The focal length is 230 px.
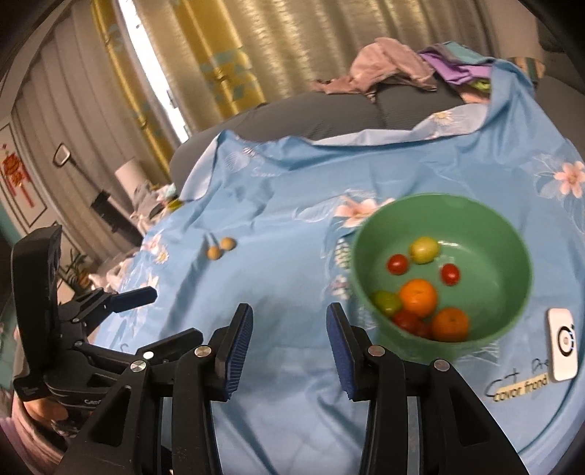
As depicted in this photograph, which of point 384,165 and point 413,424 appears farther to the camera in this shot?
point 384,165

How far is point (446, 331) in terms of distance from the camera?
0.17 meters

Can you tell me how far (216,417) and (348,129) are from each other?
68.8cm

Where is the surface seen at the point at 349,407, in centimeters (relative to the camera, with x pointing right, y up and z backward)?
(5.6, -15.1, -17.3)

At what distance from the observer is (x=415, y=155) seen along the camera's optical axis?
1.512ft

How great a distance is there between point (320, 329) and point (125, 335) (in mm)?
397

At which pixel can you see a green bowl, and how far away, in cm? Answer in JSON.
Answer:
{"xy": [475, 216], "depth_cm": 21.1}

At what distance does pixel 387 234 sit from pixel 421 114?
459 millimetres

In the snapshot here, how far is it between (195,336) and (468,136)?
66.8 cm

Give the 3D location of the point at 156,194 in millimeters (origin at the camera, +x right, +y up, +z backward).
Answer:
(-557, 233, -788)

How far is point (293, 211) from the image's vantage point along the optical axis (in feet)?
1.33

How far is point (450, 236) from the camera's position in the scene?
9.84 inches

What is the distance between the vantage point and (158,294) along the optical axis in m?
0.41

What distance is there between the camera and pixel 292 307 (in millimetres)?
296

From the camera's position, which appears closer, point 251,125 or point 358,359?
point 358,359

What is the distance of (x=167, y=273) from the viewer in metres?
0.45

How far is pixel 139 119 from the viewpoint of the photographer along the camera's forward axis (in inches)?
35.33

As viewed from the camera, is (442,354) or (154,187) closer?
(442,354)

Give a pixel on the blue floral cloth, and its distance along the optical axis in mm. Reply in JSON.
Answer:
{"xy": [285, 219], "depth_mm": 411}
